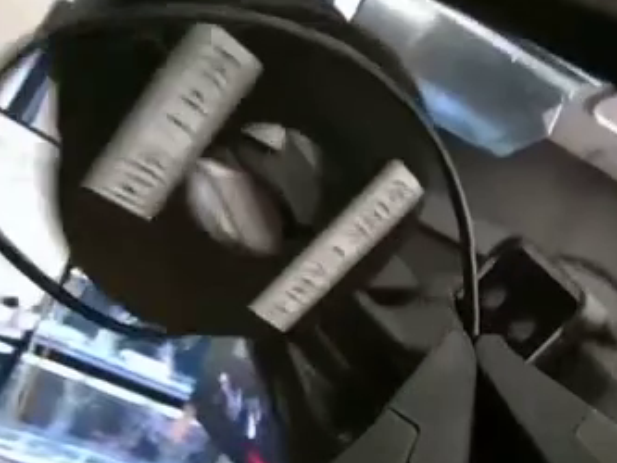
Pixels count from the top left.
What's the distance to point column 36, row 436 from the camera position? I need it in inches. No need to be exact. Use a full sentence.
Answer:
In this image, the depth of point column 36, row 436 is roughly 123 inches.
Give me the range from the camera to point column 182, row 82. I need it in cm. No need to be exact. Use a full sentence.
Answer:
Measured from the camera, point column 182, row 82 is 11 centimetres away.
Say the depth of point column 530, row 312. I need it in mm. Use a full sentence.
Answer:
Point column 530, row 312 lies at roughly 198 millimetres from the camera.
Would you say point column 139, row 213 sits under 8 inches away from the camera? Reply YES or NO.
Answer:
YES
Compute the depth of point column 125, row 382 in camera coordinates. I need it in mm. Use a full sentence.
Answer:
The camera is separated from point column 125, row 382 by 3232 millimetres.
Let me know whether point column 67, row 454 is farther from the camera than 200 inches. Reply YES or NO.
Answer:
NO
